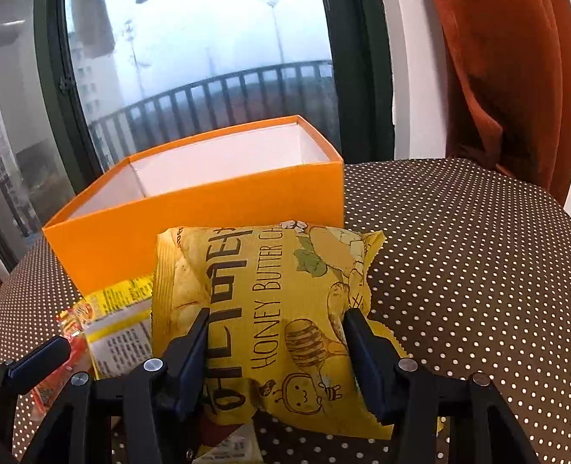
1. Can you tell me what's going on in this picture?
Black gripper fingers are at a yellow honey butter snack bag in front of an open orange box, with other packets nearby on a dotted surface by a window.
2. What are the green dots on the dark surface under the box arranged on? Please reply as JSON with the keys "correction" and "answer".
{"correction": "The dots are whitish, not green.", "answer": "They are on a dark brown background."}
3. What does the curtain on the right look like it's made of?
The curtain seems to be made of fabric.
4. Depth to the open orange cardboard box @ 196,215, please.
7.6 inches
